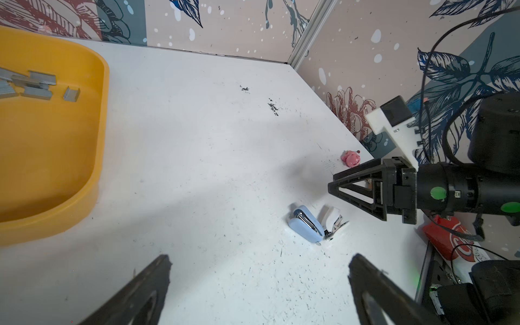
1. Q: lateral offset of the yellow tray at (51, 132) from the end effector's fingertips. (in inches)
10.5 to the left
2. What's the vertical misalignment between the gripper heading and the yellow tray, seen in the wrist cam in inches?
0.4 up
